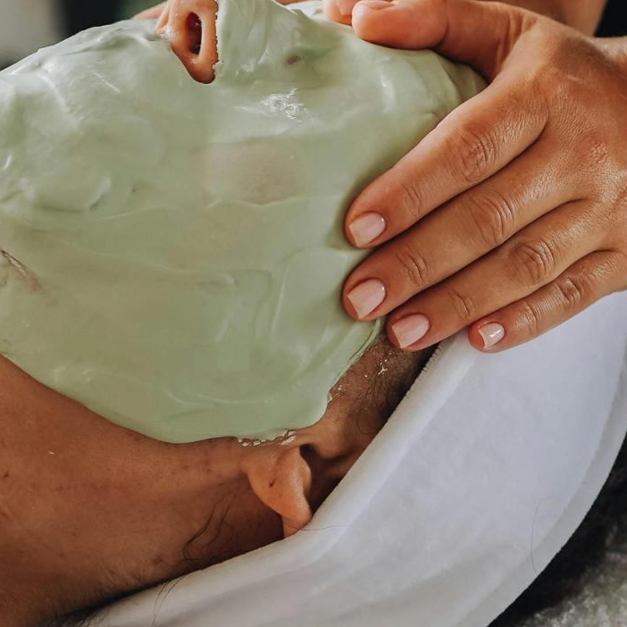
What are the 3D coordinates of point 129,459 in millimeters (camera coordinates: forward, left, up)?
(918, 147, -117)

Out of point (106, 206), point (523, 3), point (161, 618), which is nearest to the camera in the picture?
point (106, 206)

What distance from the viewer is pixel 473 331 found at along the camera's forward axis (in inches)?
37.7

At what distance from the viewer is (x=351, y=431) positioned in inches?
38.7

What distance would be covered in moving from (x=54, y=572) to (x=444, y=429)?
36cm

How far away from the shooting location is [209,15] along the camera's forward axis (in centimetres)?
90

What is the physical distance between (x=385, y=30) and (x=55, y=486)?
46 centimetres

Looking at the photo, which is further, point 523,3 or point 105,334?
point 523,3

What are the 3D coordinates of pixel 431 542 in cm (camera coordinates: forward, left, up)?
(103, -11, -20)

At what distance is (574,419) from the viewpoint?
3.56 feet

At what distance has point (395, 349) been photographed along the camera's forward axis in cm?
97

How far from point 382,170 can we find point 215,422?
0.24m

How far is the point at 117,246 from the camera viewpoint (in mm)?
853

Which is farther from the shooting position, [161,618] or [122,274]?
[161,618]

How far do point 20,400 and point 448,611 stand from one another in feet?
1.48

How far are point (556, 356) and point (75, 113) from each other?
48cm

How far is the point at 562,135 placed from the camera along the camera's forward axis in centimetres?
95

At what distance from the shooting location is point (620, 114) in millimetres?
977

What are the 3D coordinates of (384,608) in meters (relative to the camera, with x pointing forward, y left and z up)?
(1.05, -0.06, -0.27)

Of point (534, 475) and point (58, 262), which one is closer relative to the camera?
point (58, 262)

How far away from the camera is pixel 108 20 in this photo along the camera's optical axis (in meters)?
2.71

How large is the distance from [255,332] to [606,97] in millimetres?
362

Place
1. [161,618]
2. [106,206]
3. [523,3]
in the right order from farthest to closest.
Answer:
[523,3] → [161,618] → [106,206]
